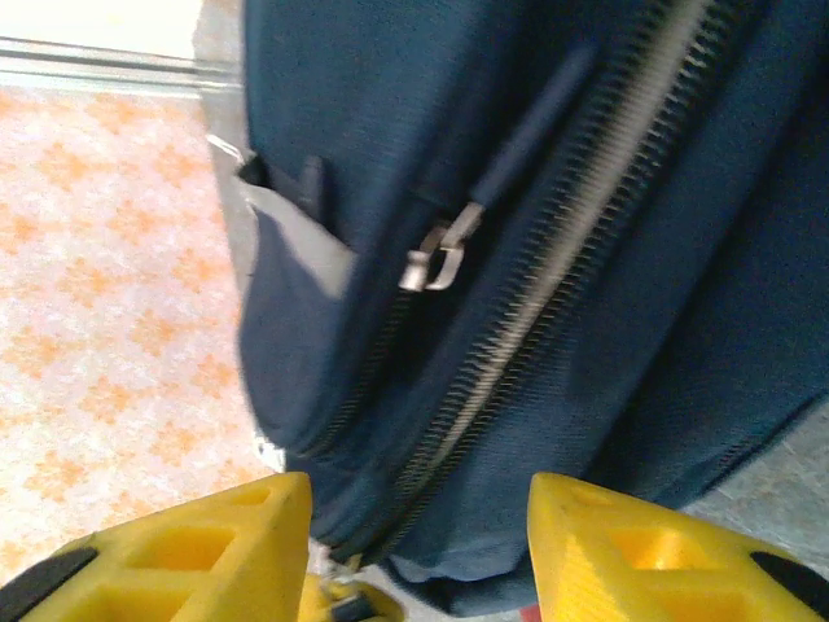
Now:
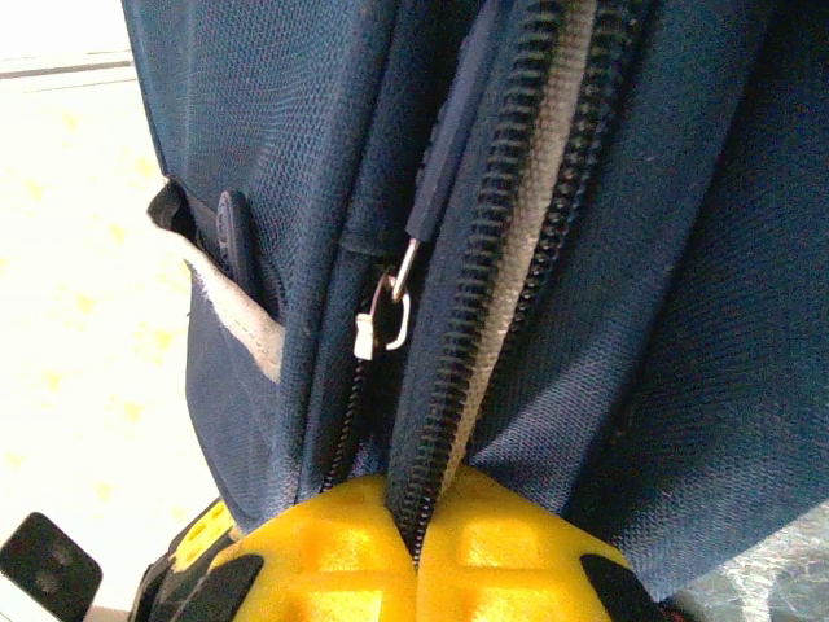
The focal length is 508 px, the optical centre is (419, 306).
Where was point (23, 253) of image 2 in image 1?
[51, 223]
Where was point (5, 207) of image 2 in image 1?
[46, 177]
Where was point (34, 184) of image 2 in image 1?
[78, 161]
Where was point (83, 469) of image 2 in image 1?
[56, 447]
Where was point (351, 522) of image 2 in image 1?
moved
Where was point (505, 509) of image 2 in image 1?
moved
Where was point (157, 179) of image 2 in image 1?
[193, 179]
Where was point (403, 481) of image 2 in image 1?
on the gripper
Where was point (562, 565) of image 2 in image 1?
on the gripper
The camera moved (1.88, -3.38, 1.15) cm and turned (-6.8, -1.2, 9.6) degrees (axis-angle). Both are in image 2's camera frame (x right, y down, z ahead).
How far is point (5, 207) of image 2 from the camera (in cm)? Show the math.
In image 1: (46, 177)
Lens distortion: small
Corrected for the turn = (46, 177) rotated by (6.8, 1.2, -9.6) degrees = (30, 179)
Disparity in y = 179 − 207 = -28 px
Pixels from centre = 179 − 306 = -127 px
Depth = (focal length × move down − pixels from centre × move ahead) ÷ disparity = (508 × (-3.38) − (-127) × 1.15) ÷ (-28) = (-1717.04 − (-146.05)) ÷ (-28) = -1570.99 ÷ (-28) = 56.1 cm
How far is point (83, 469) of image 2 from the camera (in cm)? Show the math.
In image 1: (56, 447)
Lens distortion: small
Corrected for the turn = (56, 447) rotated by (6.8, 1.2, -9.6) degrees = (105, 437)
Disparity in y = 437 − 469 = -32 px
Pixels from centre = 437 − 306 = 131 px
Depth = (focal length × move down − pixels from centre × move ahead) ÷ disparity = (508 × (-3.38) − 131 × 1.15) ÷ (-32) = (-1717.04 − 150.65) ÷ (-32) = -1867.69 ÷ (-32) = 58.4 cm
